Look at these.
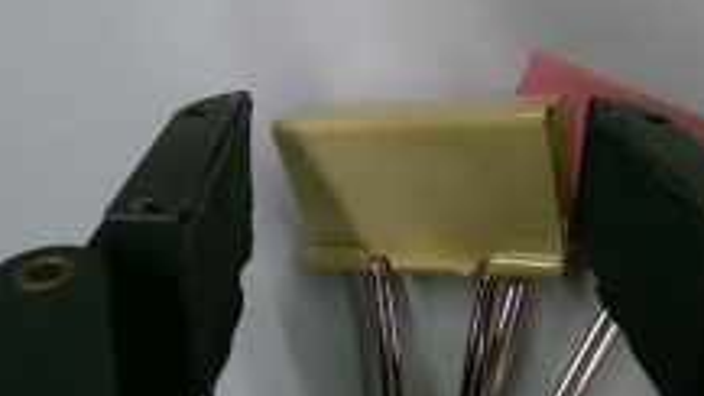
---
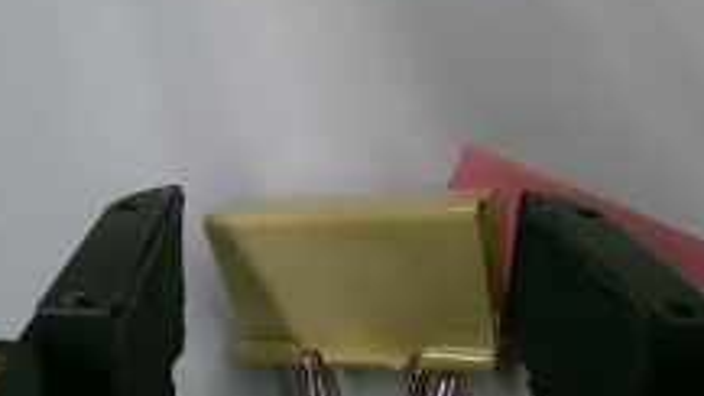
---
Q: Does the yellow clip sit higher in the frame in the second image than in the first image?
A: No
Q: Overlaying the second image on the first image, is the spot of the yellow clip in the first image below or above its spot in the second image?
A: Above
